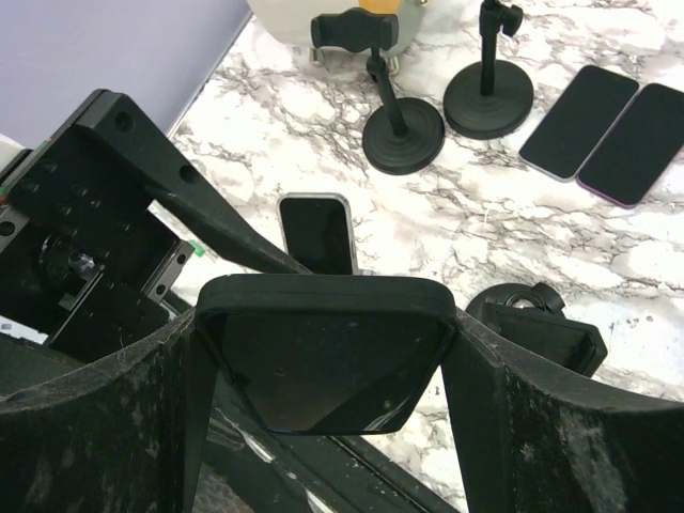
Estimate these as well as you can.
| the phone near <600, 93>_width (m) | 0.068 |
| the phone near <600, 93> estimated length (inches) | 5.8 |
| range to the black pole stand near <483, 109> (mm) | 526 |
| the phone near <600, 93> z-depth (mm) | 494 |
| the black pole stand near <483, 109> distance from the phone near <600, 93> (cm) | 13.4 |
